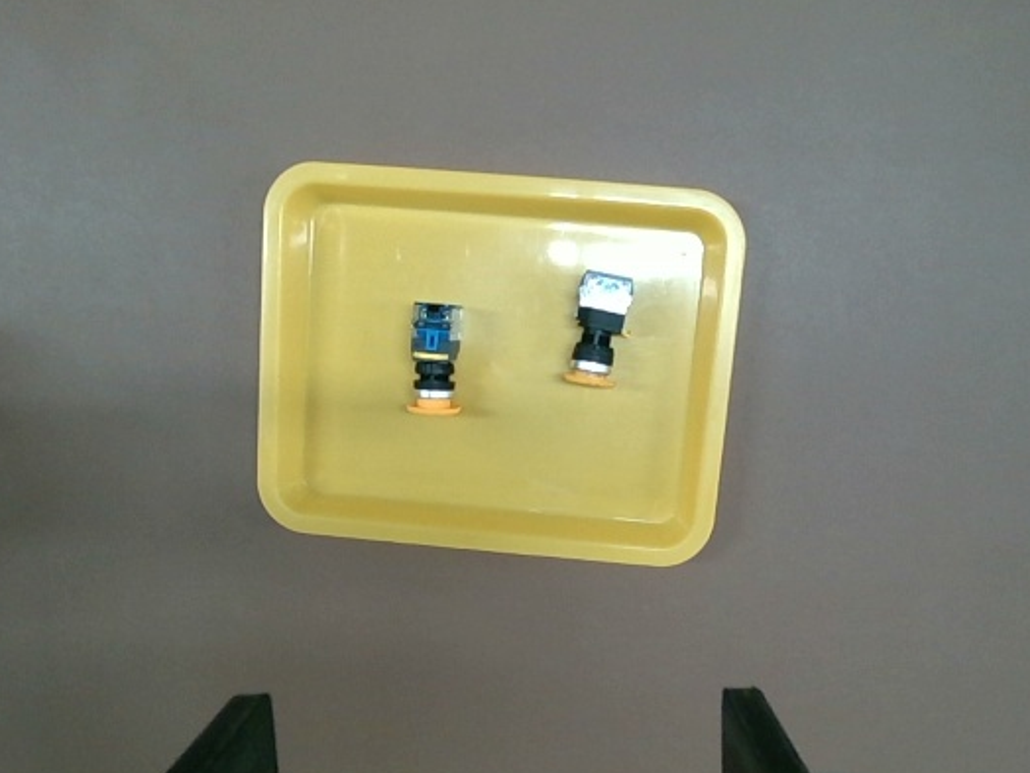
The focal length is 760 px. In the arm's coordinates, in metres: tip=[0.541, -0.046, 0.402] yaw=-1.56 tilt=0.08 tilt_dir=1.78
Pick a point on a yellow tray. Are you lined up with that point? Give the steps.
Yellow tray: pixel (555, 467)
Spot straight below the gripper: (572, 434)
Error right in the image ≈ -0.014 m
Error up in the image ≈ -0.025 m
Image right, in the arm's axes = (cos(yaw), sin(yaw)) = (cos(-1.56), sin(-1.56)) = (0.011, -1.000)
Image up, in the arm's axes = (-sin(yaw), cos(yaw)) = (1.000, 0.011)
Move = error right * image right + error up * image up = -0.014 * (0.011, -1.000) + (-0.025) * (1.000, 0.011) = (-0.025, 0.014) m
Target = tip + move = (0.541, -0.046) + (-0.025, 0.014) = (0.516, -0.032) m
Distance to move = sqrt((-0.025)^2 + 0.014^2) = 0.029 m
Lined up (within 0.02 m)? 0.029 >= 0.02, so no
